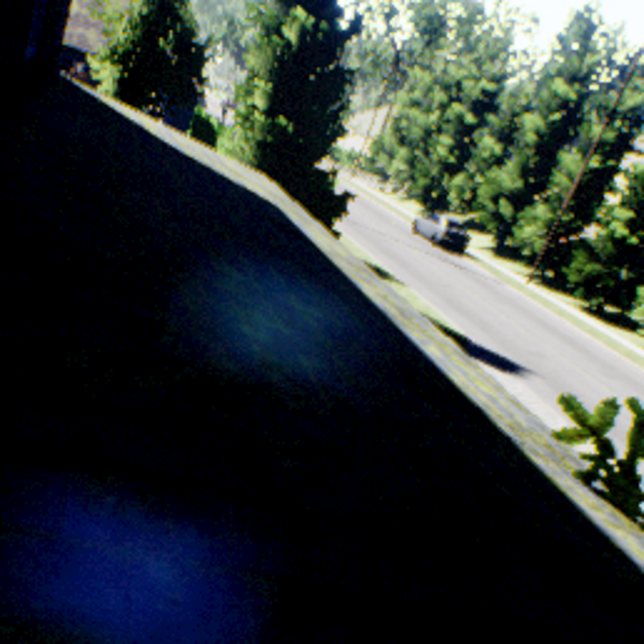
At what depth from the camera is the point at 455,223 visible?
1880 inches

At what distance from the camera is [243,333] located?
428 centimetres

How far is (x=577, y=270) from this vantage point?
144ft

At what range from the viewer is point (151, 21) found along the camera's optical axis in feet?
94.9

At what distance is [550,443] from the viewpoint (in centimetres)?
676

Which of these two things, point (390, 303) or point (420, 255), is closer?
point (390, 303)

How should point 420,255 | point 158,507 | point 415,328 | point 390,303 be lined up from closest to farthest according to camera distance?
point 158,507 < point 415,328 < point 390,303 < point 420,255

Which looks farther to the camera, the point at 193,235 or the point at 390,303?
the point at 390,303

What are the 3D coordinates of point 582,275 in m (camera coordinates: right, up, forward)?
(12.43, 1.98, 42.04)

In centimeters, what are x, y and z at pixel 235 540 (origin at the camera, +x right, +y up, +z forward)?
(-30, -74, 263)

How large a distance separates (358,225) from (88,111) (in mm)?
34149

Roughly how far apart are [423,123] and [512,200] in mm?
16462

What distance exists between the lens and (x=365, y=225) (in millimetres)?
45480

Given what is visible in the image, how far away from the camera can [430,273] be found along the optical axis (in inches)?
1452

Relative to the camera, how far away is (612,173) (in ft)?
151

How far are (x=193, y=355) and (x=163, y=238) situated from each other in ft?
6.77

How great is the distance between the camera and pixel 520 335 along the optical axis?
1175 inches

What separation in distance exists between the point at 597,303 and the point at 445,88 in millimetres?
29433

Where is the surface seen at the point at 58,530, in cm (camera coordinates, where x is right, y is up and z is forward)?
(-82, -64, 232)

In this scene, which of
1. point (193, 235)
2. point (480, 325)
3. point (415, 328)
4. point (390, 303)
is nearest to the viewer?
point (193, 235)

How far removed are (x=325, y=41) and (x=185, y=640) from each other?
24519 millimetres

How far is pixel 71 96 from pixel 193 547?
9.89m
